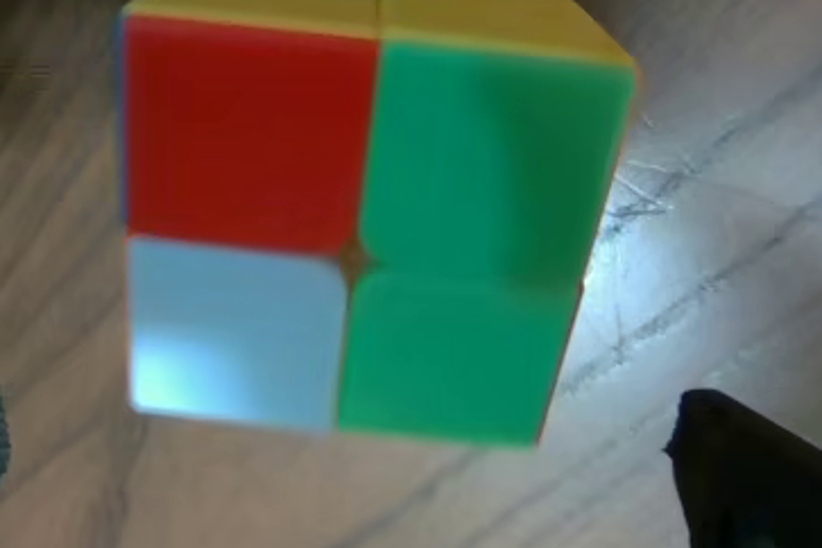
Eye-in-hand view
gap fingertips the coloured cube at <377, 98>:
49mm
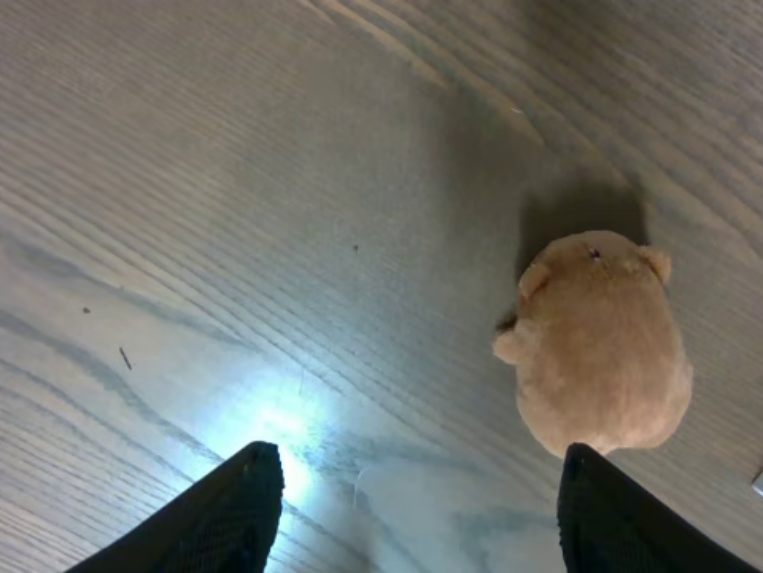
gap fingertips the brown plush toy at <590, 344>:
146mm
